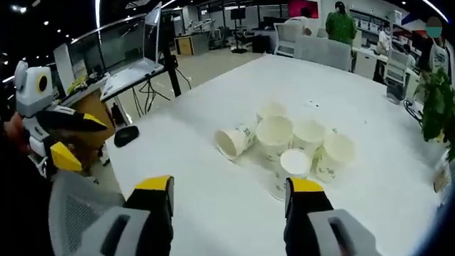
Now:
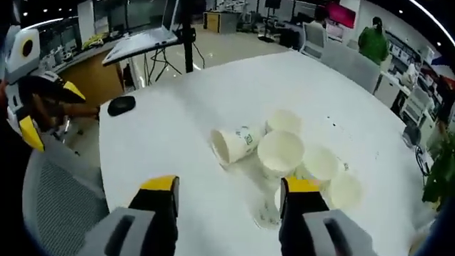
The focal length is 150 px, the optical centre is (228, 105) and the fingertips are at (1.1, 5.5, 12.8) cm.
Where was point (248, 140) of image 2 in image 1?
[246, 132]
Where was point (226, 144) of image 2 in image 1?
[231, 139]
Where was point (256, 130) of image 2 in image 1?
[251, 124]
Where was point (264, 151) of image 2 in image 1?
[261, 135]
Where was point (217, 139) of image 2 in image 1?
[221, 139]
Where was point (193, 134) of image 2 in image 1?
[198, 142]
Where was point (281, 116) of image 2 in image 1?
[268, 107]
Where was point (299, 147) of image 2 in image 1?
[288, 124]
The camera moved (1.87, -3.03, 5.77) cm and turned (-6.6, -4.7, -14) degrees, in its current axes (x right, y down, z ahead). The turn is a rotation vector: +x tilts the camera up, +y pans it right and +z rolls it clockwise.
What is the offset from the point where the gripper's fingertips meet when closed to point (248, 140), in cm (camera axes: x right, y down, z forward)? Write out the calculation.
Match in image 1: (246, 132)
Lens distortion: small
Without the rotation = (246, 132) rotated by (6.6, 4.7, 14) degrees = (253, 120)
Shift in y = 120 - 140 = -20 px
Pixels from centre = 120 - 105 = 15 px
Depth = (focal length * move down - pixels from centre * move ahead) / shift = (150 * (-3.03) - 15 * 5.77) / (-20) = (-454.5 - 86.55) / (-20) = -541.05 / (-20) = 27.1 cm
Right of the camera ~ 3.6 cm
Down from the camera ~ 6.5 cm
Offset = (right, down, depth) - fingertips = (3.6, 6.5, 27.1) - (1.1, 5.5, 12.8) = (2.5, 1.0, 14.3) cm
Between the fingers? no
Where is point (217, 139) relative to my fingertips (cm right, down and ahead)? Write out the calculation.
Match in image 1: (221, 139)
Lens distortion: small
Without the rotation = (221, 139) rotated by (6.6, 4.7, 14) degrees = (227, 120)
Shift in y = 120 - 139 = -19 px
Pixels from centre = 120 - 105 = 15 px
Depth = (focal length * move down - pixels from centre * move ahead) / shift = (150 * (-3.03) - 15 * 5.77) / (-19) = (-454.5 - 86.55) / (-19) = -541.05 / (-19) = 28.5 cm
Right of the camera = (x - centre x) * depth / focal length = (217 - 228) * 28.5 / 150 = -2.1 cm
Down from the camera = (y - centre y) * depth / focal length = (139 - 105) * 28.5 / 150 = 6.5 cm
Offset = (right, down, depth) - fingertips = (-2.1, 6.5, 28.5) - (1.1, 5.5, 12.8) = (-3.2, 1.0, 15.7) cm
Between the fingers? no
